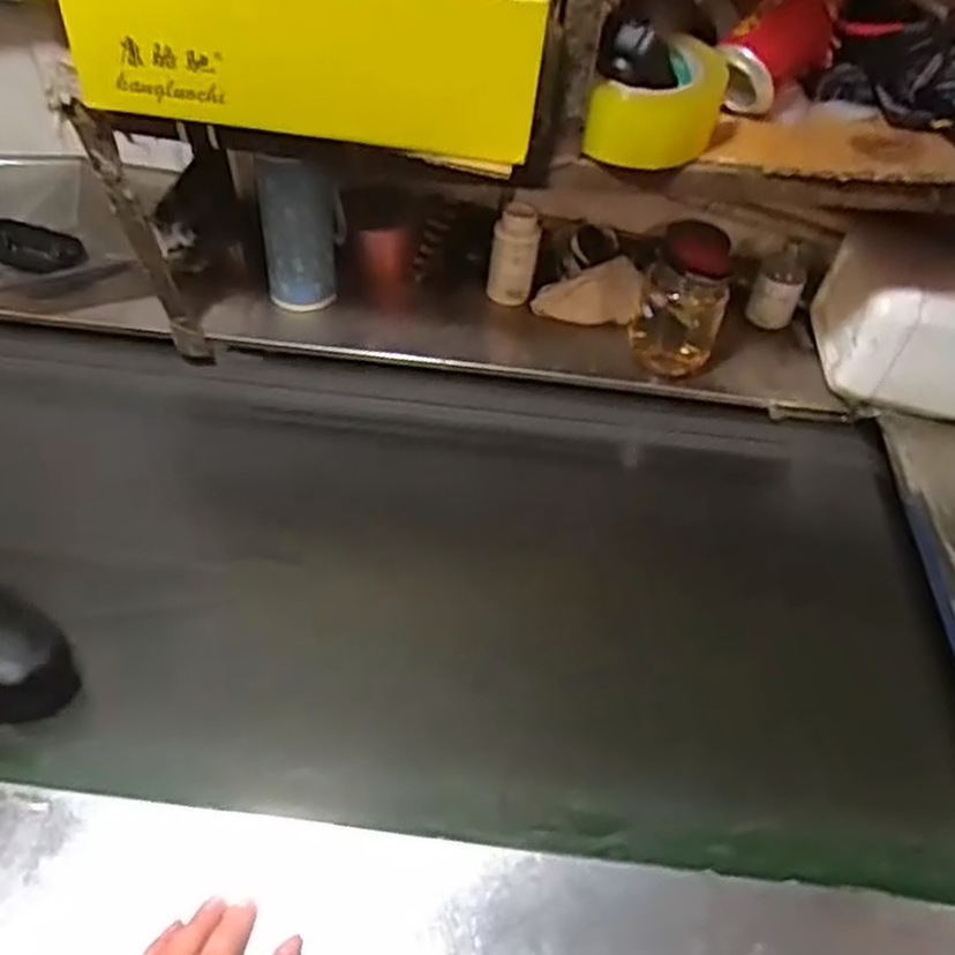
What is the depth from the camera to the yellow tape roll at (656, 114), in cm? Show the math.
Opposite edges: (589, 100), (723, 100)
Actual span parallel to the image plane ≈ 10.3 cm
Apparent span = 723 − 589 = 134 px
Focal length ≈ 860 px
Distance = focal length × actual span / apparent span = 860 × 10.3 / 134 = 66.1 cm
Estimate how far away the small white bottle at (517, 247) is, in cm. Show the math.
Opposite edges: (522, 202), (505, 306)
Actual span parallel to the image plane ≈ 11.5 cm
Apparent span = √((522 − 505)² + (306 − 202)²) = 105 px
Distance = focal length × actual span / apparent span = 860 × 11.5 / 105 = 94.2 cm
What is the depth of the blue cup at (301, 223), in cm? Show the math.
Opposite edges: (292, 158), (307, 311)
Actual span parallel to the image plane ≈ 15.8 cm
Apparent span = √((307 − 292)² + (311 − 158)²) = 154 px
Distance = focal length × actual span / apparent span = 860 × 15.8 / 154 = 88.2 cm
